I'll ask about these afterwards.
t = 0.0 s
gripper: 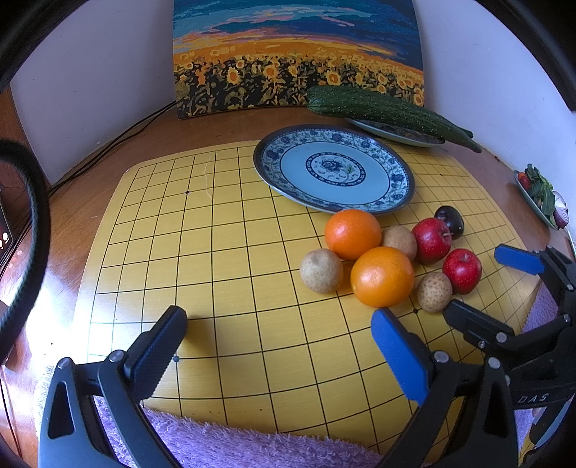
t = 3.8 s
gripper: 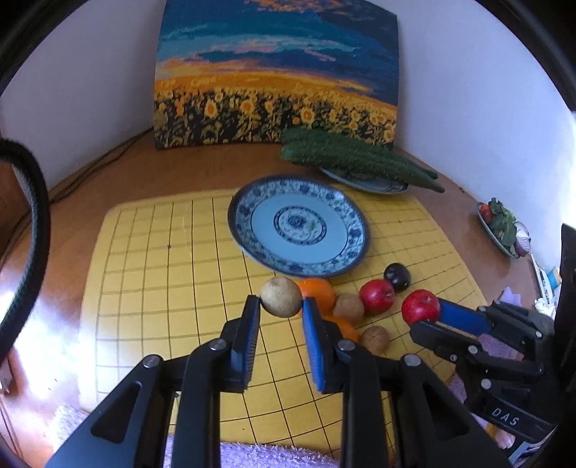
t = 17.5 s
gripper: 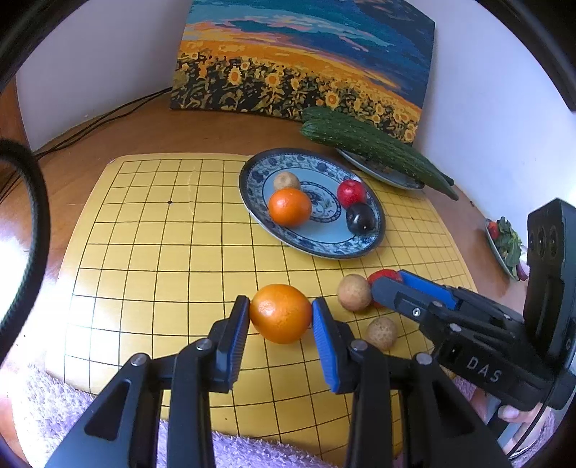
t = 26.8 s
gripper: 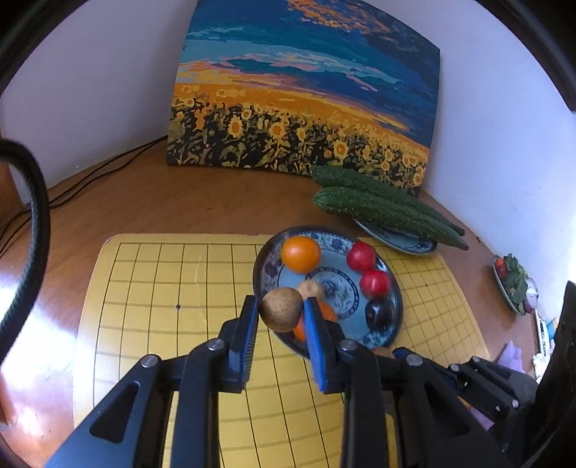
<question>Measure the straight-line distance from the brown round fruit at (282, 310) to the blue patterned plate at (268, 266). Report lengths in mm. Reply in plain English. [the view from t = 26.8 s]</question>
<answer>Straight-line distance, the brown round fruit at (282, 310) to the blue patterned plate at (268, 266): 82 mm.</answer>
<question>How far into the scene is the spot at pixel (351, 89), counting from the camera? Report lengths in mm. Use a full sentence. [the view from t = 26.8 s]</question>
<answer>The depth at the spot at pixel (351, 89) is 280 mm.</answer>
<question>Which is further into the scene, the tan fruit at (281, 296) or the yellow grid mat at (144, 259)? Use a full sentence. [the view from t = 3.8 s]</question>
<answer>Of the tan fruit at (281, 296) and the yellow grid mat at (144, 259), the more distant from the viewpoint is the yellow grid mat.</answer>
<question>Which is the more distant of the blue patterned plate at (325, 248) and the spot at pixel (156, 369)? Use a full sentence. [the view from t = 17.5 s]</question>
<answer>Seen from the camera, of the blue patterned plate at (325, 248) and the spot at pixel (156, 369) the further one is the blue patterned plate at (325, 248).</answer>
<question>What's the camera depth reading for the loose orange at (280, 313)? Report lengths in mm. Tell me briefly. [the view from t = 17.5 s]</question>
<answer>The depth of the loose orange at (280, 313) is 108 mm.</answer>
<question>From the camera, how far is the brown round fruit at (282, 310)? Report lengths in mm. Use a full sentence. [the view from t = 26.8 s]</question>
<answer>The distance between the lens and the brown round fruit at (282, 310) is 113 mm.</answer>
